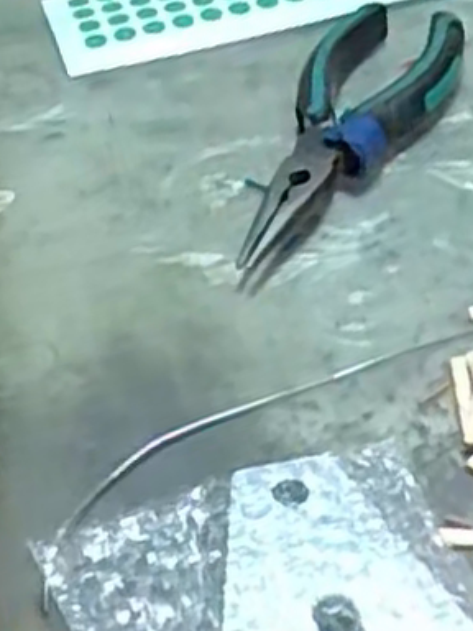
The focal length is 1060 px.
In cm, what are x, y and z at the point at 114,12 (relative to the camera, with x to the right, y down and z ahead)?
(-5.3, -13.2, 46.5)

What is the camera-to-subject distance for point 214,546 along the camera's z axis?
0.257 metres

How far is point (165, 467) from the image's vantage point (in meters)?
0.292

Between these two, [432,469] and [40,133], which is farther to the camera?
[40,133]

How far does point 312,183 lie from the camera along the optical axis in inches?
14.28

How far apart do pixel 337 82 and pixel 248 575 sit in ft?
0.758

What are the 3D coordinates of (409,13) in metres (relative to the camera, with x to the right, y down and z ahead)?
(0.075, -0.129, 0.457)

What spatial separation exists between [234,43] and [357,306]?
16.5 cm

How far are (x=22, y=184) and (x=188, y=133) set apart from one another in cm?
6.6

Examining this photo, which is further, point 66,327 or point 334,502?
point 66,327

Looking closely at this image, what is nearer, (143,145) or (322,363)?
(322,363)

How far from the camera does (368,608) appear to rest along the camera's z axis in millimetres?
239

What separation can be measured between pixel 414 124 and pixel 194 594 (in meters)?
0.214

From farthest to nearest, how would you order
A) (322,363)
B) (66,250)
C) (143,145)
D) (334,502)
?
(143,145), (66,250), (322,363), (334,502)

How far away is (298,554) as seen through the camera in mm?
252

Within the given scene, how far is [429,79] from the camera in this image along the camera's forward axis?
402mm

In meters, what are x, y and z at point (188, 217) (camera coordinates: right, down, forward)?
(-0.017, -0.034, 0.373)

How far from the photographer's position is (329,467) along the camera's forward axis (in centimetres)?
27.3

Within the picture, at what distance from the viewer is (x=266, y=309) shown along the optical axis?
0.337m

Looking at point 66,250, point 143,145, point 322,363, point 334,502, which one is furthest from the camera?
point 143,145

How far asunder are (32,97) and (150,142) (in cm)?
5.8

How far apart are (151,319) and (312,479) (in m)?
0.088

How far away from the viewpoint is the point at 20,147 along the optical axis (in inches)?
15.98
